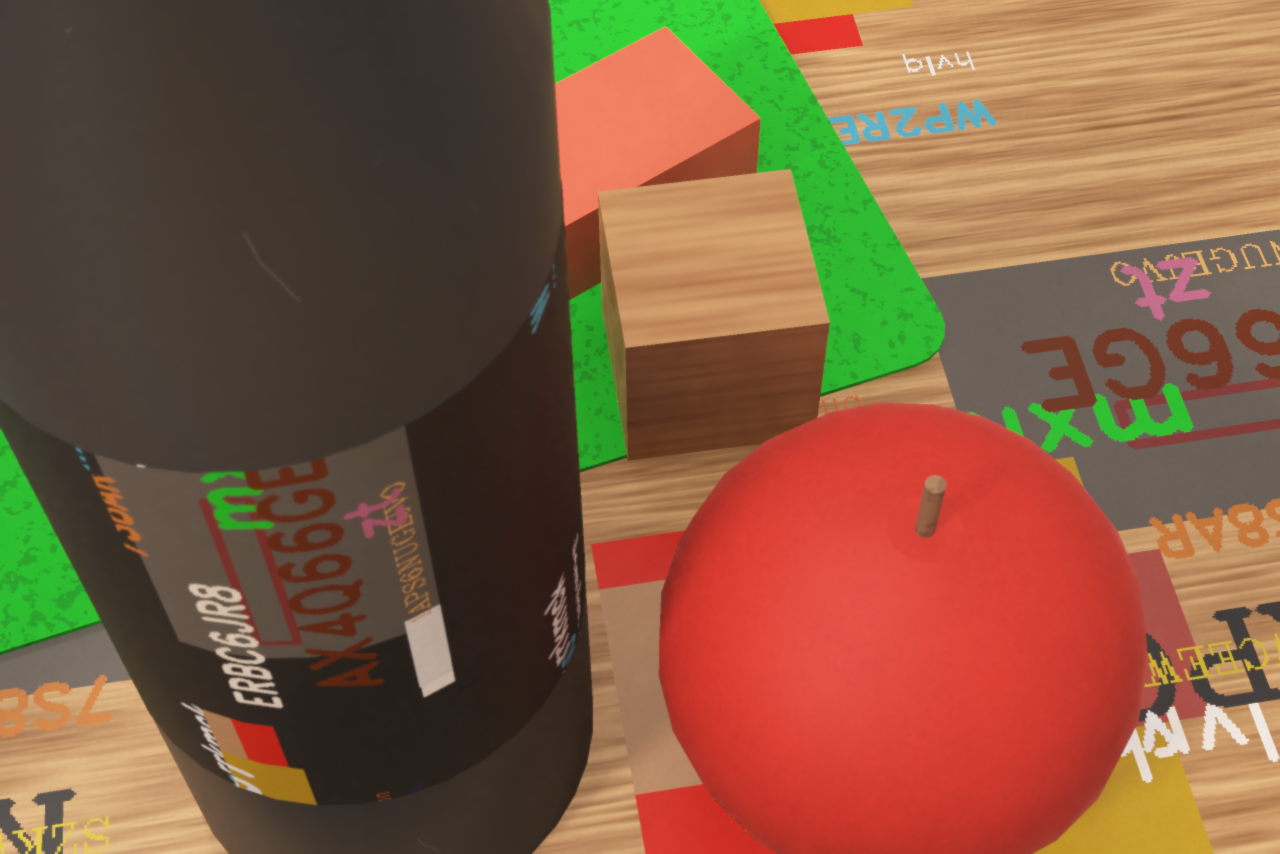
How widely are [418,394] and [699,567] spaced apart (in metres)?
0.080

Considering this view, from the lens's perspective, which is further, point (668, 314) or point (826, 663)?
point (668, 314)

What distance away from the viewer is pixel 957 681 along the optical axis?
0.716 feet

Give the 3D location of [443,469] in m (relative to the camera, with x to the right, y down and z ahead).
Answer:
(-0.019, 0.004, 0.176)

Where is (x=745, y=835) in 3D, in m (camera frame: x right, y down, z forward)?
(0.015, 0.058, 0.266)

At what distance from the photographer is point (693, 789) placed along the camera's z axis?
0.270 meters

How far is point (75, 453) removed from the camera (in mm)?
167

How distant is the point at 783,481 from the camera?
0.234m

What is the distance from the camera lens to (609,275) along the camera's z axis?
11.38 inches

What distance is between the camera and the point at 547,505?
202 mm

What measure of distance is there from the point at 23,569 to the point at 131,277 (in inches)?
6.33

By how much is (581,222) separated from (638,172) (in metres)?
0.013

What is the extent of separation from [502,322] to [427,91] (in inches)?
1.15

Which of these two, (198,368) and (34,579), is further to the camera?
(34,579)

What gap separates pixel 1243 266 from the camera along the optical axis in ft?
1.059

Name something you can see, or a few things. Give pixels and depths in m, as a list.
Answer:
- cube (710,312): 0.278 m

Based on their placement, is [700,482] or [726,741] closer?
[726,741]

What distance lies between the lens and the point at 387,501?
17.4cm
